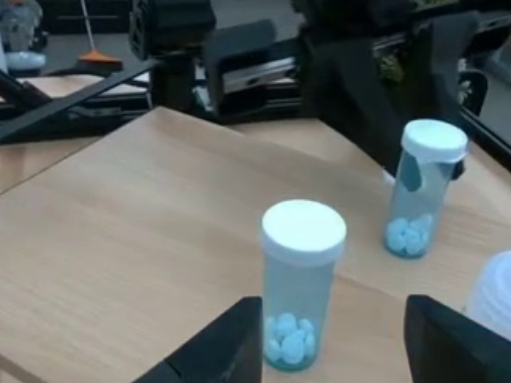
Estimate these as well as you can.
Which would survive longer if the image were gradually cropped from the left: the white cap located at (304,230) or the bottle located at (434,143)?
The bottle
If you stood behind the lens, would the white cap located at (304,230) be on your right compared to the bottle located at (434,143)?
No
